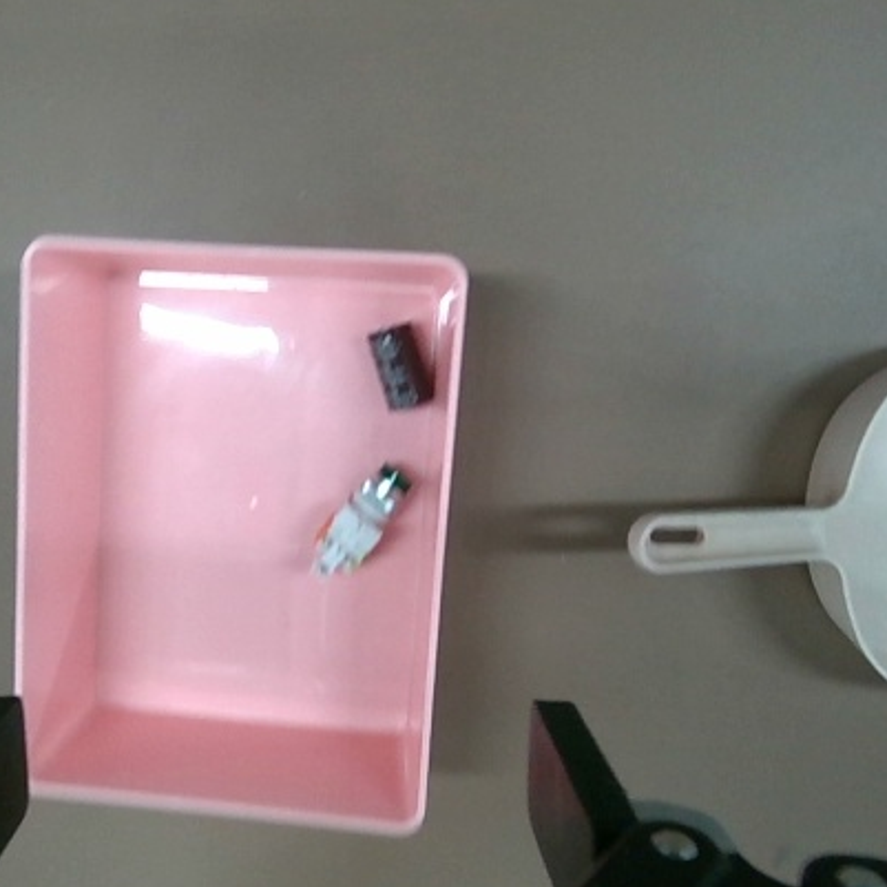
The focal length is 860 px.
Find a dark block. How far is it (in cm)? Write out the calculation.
Position in the image: (399, 366)
Endpoints: (387, 327), (414, 409)
Size in pixels = √((414 − 387)² + (409 − 327)²) = 86 px
Real size ≈ 5.4 cm
Depth = focal length × real size / size in pixels = 860 × 5.4 / 86 = 54.0 cm
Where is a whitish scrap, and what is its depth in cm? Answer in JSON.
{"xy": [357, 525], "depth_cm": 54.8}
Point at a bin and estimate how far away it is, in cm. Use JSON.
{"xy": [58, 554], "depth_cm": 53.0}
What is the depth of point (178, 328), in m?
0.566
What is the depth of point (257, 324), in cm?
56.1
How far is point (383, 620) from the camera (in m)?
0.574
